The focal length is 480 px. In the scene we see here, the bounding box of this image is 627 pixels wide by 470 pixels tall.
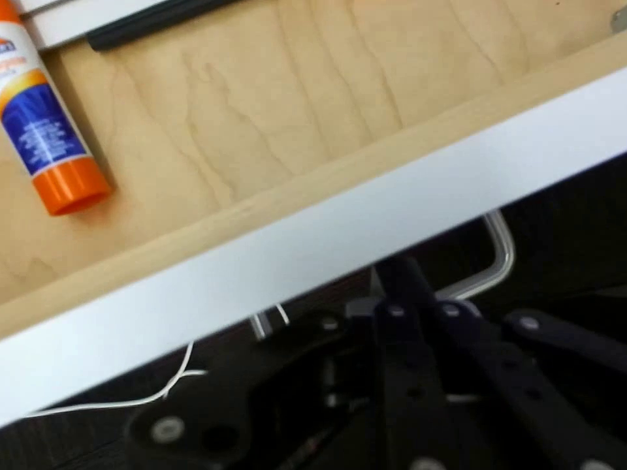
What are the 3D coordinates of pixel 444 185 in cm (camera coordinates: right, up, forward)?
(3.3, 1.3, 12.3)

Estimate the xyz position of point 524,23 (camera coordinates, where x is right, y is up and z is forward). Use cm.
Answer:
(9.5, 9.6, 21.9)

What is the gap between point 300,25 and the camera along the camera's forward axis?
220 millimetres

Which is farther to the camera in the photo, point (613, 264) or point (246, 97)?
point (613, 264)

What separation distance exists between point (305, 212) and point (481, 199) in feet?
0.146

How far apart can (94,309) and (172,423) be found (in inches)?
1.79

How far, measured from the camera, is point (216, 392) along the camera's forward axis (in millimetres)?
94

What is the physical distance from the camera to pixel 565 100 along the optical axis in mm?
125

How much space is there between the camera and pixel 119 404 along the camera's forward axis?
0.854m

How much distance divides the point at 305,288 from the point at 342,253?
13 mm

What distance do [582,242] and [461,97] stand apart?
839mm

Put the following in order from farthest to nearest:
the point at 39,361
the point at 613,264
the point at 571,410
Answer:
the point at 613,264
the point at 39,361
the point at 571,410

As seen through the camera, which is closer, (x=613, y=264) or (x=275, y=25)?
(x=275, y=25)

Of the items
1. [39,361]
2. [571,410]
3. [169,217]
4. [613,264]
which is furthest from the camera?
[613,264]

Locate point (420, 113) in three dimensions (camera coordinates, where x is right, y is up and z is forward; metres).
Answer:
(0.047, 0.054, 0.214)

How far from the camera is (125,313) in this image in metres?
0.118

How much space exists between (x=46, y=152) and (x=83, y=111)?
1.52 inches

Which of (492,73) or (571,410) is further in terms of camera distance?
(492,73)

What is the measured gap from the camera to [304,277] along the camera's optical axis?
11.9cm

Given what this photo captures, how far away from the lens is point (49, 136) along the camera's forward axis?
18.4 cm

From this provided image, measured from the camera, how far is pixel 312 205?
12.2cm

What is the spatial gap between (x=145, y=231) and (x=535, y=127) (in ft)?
0.506

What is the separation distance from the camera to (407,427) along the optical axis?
0.077m
